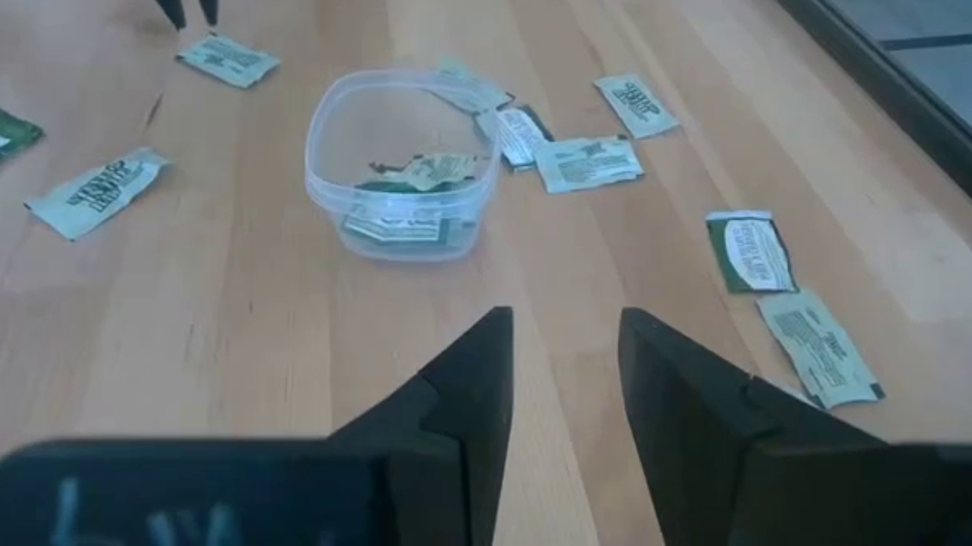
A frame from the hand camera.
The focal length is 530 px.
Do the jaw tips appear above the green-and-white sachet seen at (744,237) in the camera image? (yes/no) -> No.
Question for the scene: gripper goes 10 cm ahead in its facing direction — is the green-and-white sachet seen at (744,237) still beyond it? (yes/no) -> Yes.
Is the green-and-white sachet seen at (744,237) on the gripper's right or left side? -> Right.
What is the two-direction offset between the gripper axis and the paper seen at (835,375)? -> Right 13.4 cm and down 8.1 cm.
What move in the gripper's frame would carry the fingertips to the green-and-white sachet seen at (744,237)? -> Right 11.2 cm, down 3.7 cm and forward 17.4 cm.
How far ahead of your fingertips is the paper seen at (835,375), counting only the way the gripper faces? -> Approximately 10.7 cm.
